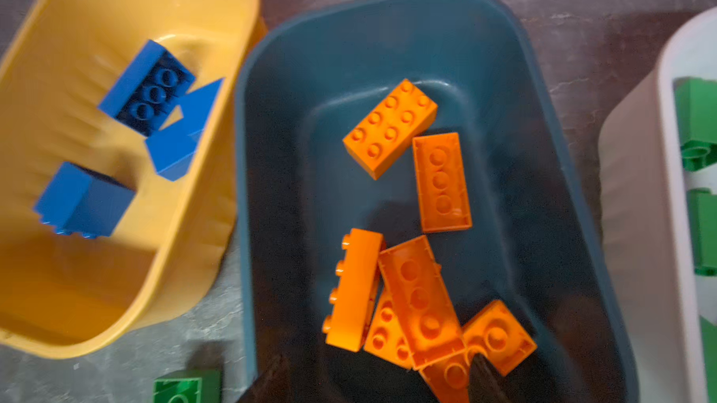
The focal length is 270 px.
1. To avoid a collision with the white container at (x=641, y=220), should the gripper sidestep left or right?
Left
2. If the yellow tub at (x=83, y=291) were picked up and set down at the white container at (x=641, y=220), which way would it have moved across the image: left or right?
Right
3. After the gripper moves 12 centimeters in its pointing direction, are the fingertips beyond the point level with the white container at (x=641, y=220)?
Yep
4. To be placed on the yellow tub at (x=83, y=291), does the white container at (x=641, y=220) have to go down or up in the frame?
Down
